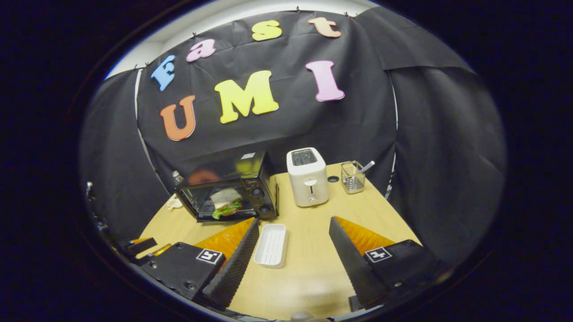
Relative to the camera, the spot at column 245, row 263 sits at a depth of 8.5 centimetres.
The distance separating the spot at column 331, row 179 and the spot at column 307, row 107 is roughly 42.4 centimetres.
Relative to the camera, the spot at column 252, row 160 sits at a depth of 49.1 centimetres.
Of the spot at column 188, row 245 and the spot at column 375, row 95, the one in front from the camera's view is the spot at column 188, row 245.
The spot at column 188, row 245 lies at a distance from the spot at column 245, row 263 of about 4.8 centimetres.
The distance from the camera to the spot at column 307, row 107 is 68.2 centimetres.
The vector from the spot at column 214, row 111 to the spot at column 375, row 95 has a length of 94.9 centimetres.
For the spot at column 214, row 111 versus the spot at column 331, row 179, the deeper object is the spot at column 214, row 111.
